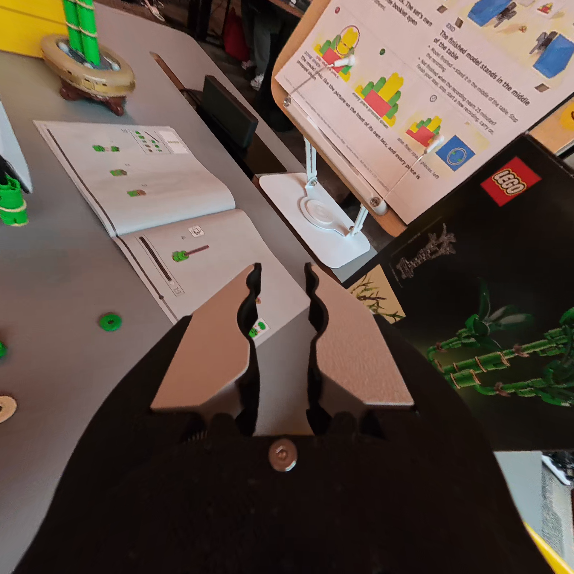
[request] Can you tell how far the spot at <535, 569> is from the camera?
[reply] 4.0 cm
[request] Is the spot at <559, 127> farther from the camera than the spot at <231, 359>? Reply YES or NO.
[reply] YES
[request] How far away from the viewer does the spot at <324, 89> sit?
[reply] 31.9 cm
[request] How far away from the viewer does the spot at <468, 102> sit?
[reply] 25.2 cm
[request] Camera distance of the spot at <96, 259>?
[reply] 25.0 cm
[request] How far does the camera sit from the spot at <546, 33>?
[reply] 21.8 cm
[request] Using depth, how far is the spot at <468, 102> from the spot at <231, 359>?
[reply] 34.8 cm
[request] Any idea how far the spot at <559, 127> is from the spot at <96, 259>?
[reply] 47.1 cm
